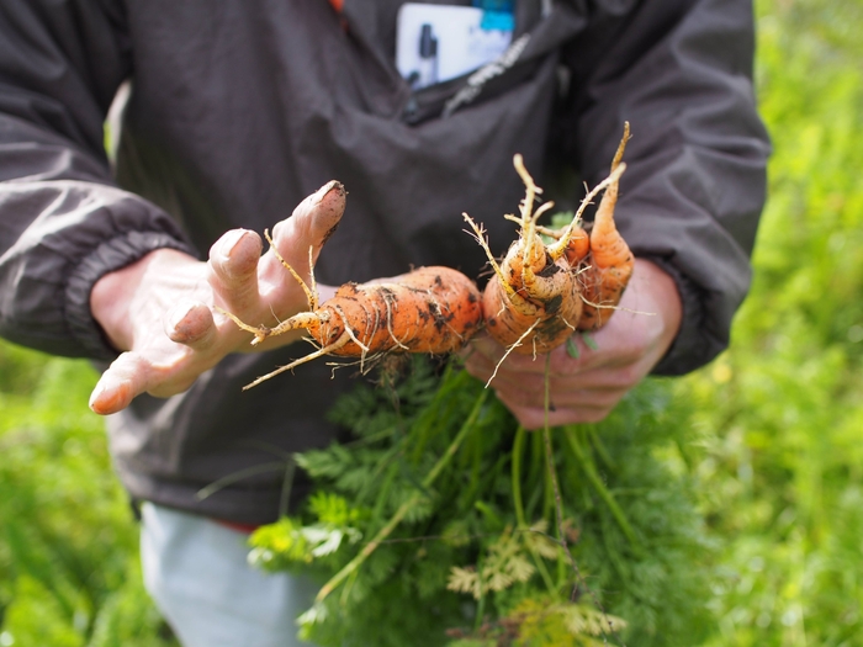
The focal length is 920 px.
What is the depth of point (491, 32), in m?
0.653
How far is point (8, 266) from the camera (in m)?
0.511
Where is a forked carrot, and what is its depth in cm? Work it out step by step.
Pixel: (385, 318)
Opposite edges: (252, 340), (478, 303)
Apparent size = √((478 − 252)² + (340 − 303)²) = 229 px
Physical size ≈ 12.5 cm
Distance = focal length × physical size ÷ apparent size = 920 × 12.5 ÷ 229 = 50.2 cm
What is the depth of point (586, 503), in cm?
60.6
